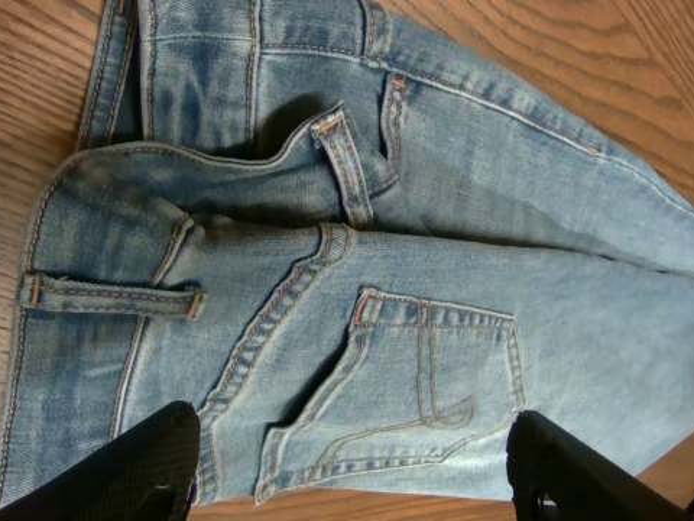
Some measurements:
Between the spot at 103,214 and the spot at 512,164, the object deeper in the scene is the spot at 512,164.
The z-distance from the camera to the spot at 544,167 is 26.4 centimetres.
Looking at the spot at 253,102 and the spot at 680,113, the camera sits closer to the spot at 253,102.
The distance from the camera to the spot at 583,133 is 26.8 centimetres.
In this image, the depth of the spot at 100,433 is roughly 19.7 centimetres.
